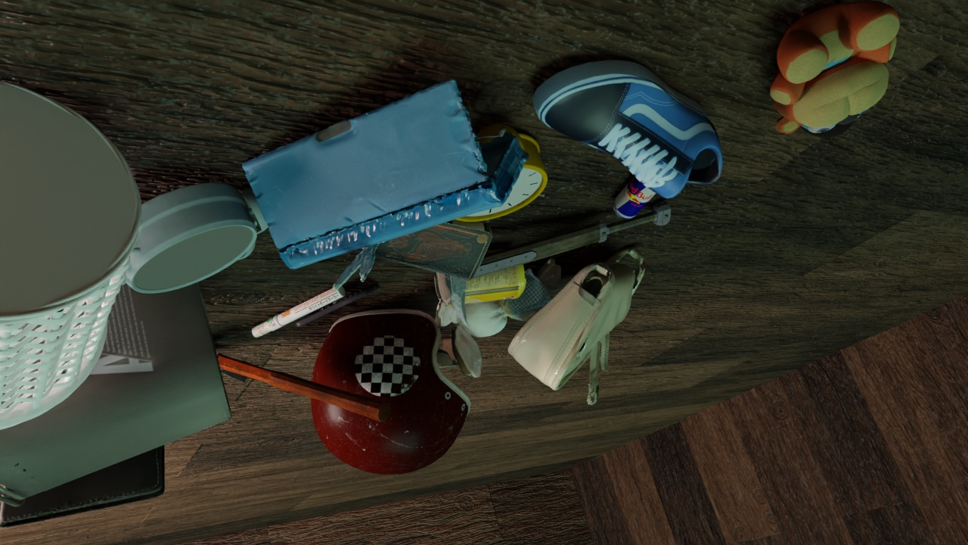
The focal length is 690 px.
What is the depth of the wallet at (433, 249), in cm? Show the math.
Opposite edges: (379, 244), (481, 264)
Physical span ≈ 11.4 cm
Span in pixels = √((481 − 379)² + (264 − 244)²) = 104 px
Distance = focal length × physical span ÷ span in pixels = 690 × 11.4 ÷ 104 = 75.6 cm
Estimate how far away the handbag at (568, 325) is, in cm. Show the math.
Opposite edges: (641, 256), (587, 403)
Physical span ≈ 21.6 cm
Span in pixels = √((641 − 587)² + (403 − 256)²) = 157 px
Distance = focal length × physical span ÷ span in pixels = 690 × 21.6 ÷ 157 = 94.9 cm
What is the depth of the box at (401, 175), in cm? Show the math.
Opposite edges: (269, 231), (513, 137)
Physical span ≈ 22.5 cm
Span in pixels = √((513 − 269)² + (231 − 137)²) = 261 px
Distance = focal length × physical span ÷ span in pixels = 690 × 22.5 ÷ 261 = 59.5 cm
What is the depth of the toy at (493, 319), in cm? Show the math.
Opposite edges: (433, 278), (560, 278)
Physical span ≈ 18.1 cm
Span in pixels = 560 − 433 = 127 px
Distance = focal length × physical span ÷ span in pixels = 690 × 18.1 ÷ 127 = 98.3 cm
